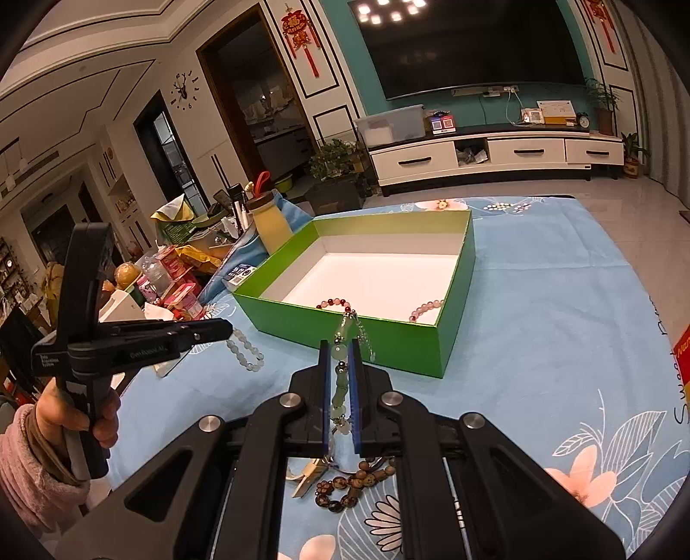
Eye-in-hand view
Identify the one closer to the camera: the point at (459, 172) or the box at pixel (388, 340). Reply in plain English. Between the point at (459, 172) and the box at pixel (388, 340), the one closer to the camera is the box at pixel (388, 340).
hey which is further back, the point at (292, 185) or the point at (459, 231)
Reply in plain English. Of the pair the point at (292, 185) and the point at (459, 231), the one farther out is the point at (292, 185).
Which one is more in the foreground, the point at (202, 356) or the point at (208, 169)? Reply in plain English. Depth-wise, of the point at (202, 356) and the point at (208, 169), the nearer is the point at (202, 356).
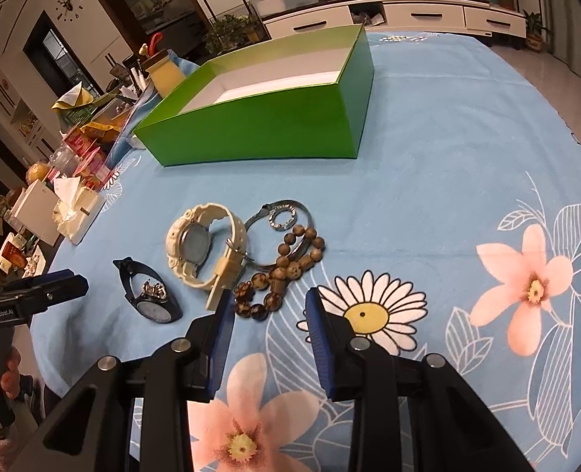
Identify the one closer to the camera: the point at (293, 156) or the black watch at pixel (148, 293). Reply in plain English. Between the point at (293, 156) and the black watch at pixel (148, 293), the one closer to the camera is the black watch at pixel (148, 293).
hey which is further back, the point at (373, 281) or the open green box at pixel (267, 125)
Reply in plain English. Of the pair the point at (373, 281) and the open green box at pixel (267, 125), the one farther out is the open green box at pixel (267, 125).
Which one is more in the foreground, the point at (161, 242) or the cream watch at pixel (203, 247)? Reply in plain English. Depth-wise, of the point at (161, 242) and the cream watch at pixel (203, 247), the nearer is the cream watch at pixel (203, 247).
